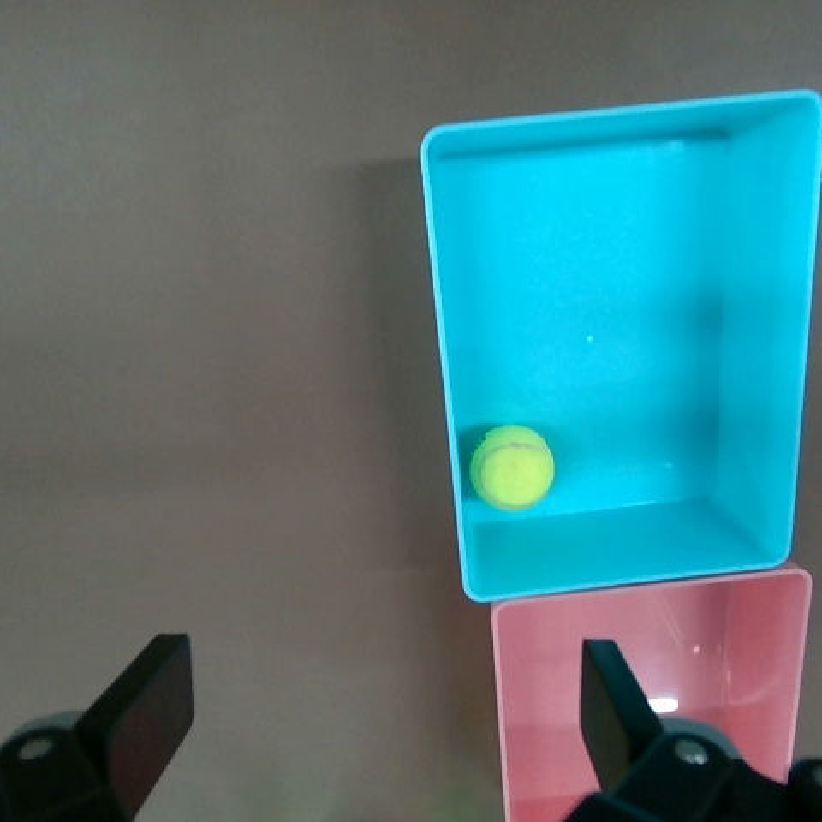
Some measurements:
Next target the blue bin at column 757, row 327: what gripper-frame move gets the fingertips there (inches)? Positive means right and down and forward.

[9.6, -3.3, 12.4]

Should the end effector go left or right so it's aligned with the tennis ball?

right

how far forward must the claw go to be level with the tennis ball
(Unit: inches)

12.9

